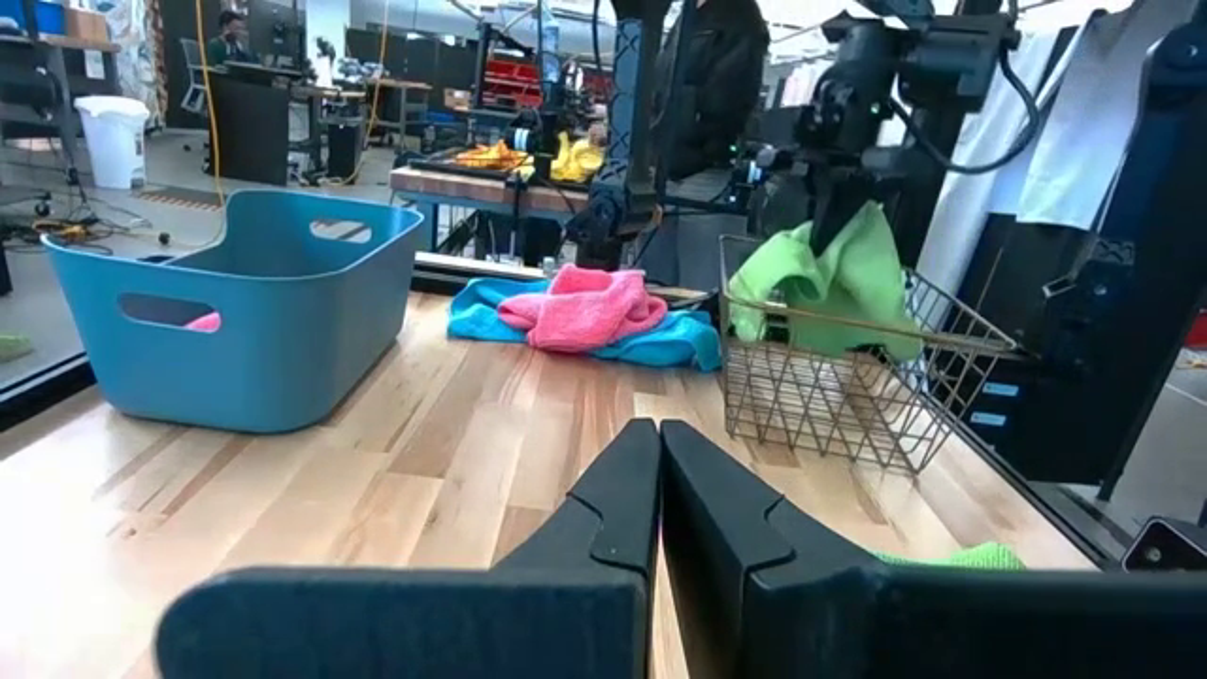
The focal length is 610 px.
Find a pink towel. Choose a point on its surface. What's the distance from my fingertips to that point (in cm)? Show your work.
Where the fingertips would meet: at (663, 451), depth ≈ 11.0 cm
Pink towel: at (596, 308), depth ≈ 62.2 cm
Ahead = object depth - fingertip depth = 62.2 - 11.0 = 51.2 cm
Right of the fingertips ≈ -2.1 cm
Down from the fingertips ≈ -5.6 cm
Total distance = √(ahead² + right² + down²) = √(51.2² + (-2.1)² + (-5.6)²) = 51.5 cm
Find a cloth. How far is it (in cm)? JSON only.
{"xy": [843, 283], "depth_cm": 56.6}
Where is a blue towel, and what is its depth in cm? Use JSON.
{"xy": [681, 342], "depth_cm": 62.2}
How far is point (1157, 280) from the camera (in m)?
1.963
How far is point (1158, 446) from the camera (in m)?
2.394
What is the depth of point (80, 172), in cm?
439.5
